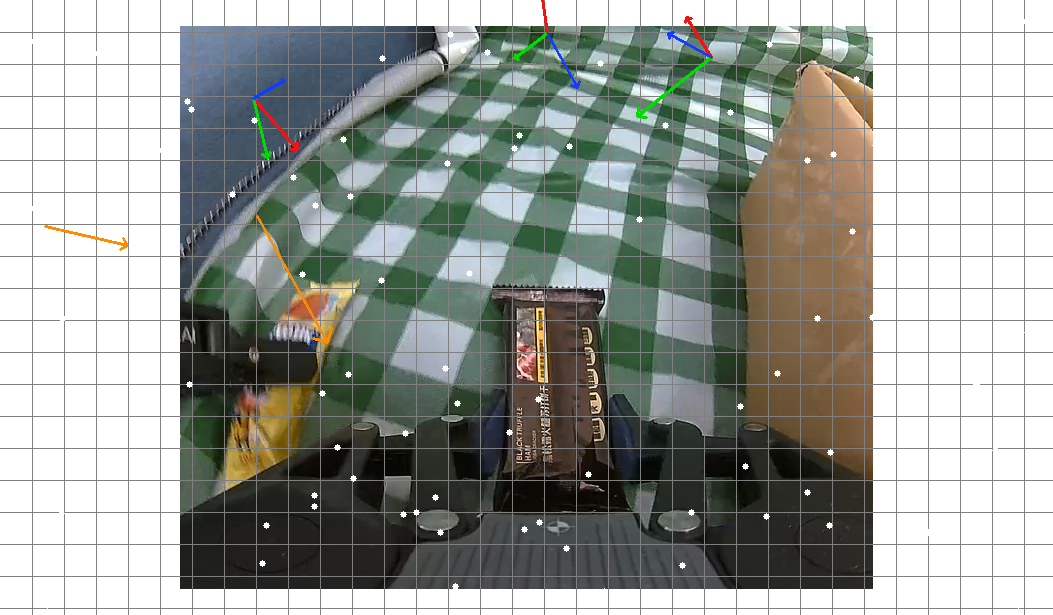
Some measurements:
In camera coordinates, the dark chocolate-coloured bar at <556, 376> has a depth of 143 millimeters.
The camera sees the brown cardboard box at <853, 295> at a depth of 108 millimeters.
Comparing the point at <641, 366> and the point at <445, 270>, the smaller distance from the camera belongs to the point at <641, 366>.
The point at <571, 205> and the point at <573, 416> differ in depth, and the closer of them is the point at <573, 416>.
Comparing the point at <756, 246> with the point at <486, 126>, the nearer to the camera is the point at <756, 246>.
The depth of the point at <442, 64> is 314 millimeters.
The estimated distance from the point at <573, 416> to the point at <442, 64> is 325 millimeters.
